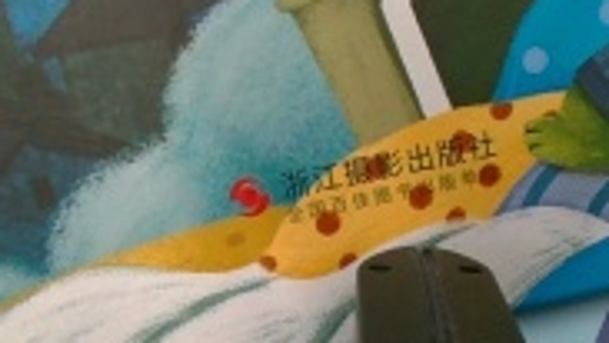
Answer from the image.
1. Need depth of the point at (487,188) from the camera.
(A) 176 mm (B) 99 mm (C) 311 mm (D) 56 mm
B
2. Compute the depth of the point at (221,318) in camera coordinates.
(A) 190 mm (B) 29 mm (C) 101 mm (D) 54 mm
C
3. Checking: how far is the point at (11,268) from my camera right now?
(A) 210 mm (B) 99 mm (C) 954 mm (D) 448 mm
B
